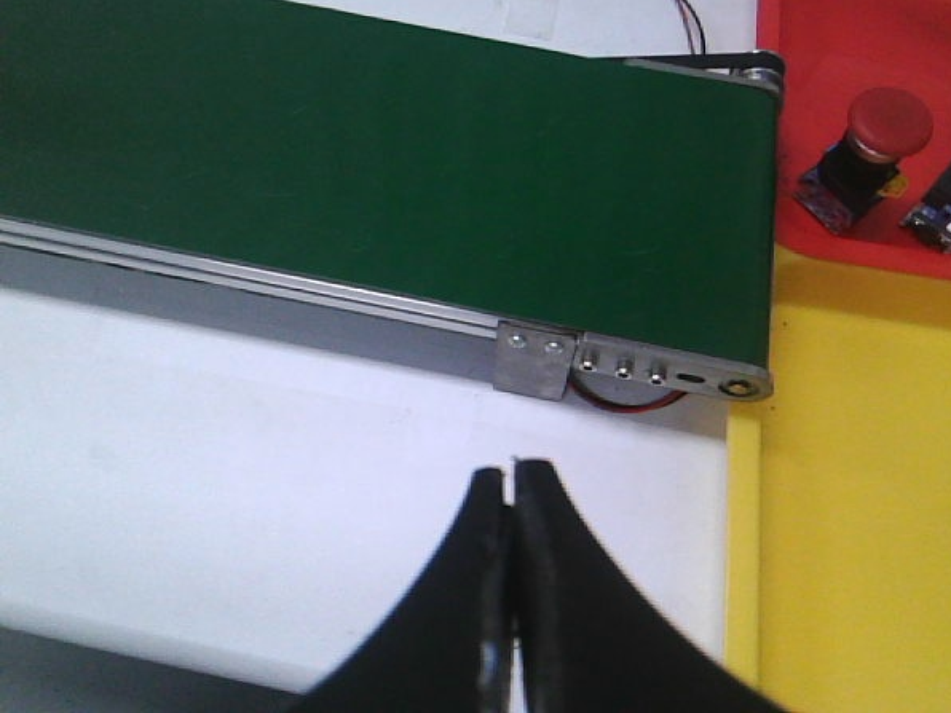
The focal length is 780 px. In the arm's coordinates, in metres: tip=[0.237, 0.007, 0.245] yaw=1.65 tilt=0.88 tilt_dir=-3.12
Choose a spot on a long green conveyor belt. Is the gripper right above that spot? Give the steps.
Long green conveyor belt: at (252, 142)
Where the gripper would land: (486, 677)
Offset right in the image ≈ -0.107 m
Offset up in the image ≈ 0.210 m
Image right, in the arm's axes = (cos(yaw), sin(yaw)) = (cos(1.65), sin(1.65)) = (-0.079, 0.997)
Image up, in the arm's axes = (-sin(yaw), cos(yaw)) = (-0.997, -0.079)
Move = offset right · image right + offset up · image up = -0.107 · (-0.079, 0.997) + 0.210 · (-0.997, -0.079) = (-0.201, -0.123) m
New position = tip + move = (0.237, 0.007) + (-0.201, -0.123) = (0.036, -0.116) m
Length of the move = √((-0.201)² + (-0.123)²) = 0.236 m
Lined up (within 0.02 m)? 0.236 ≥ 0.02, so no
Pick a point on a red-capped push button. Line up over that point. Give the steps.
Red-capped push button: at (887, 118)
Where the gripper would land: (486, 677)
Offset right in the image ≈ 0.181 m
Offset up in the image ≈ 0.225 m
Image right, in the arm's axes = (cos(yaw), sin(yaw)) = (cos(1.65), sin(1.65)) = (-0.079, 0.997)
Image up, in the arm's axes = (-sin(yaw), cos(yaw)) = (-0.997, -0.079)
Move = offset right · image right + offset up · image up = 0.181 · (-0.079, 0.997) + 0.225 · (-0.997, -0.079) = (-0.239, 0.163) m
New position = tip + move = (0.237, 0.007) + (-0.239, 0.163) = (-0.002, 0.170) m
Length of the move = √((-0.239)² + 0.163²) = 0.289 m
Lined up before moving (within 0.02 m)? 0.289 ≥ 0.02, so no
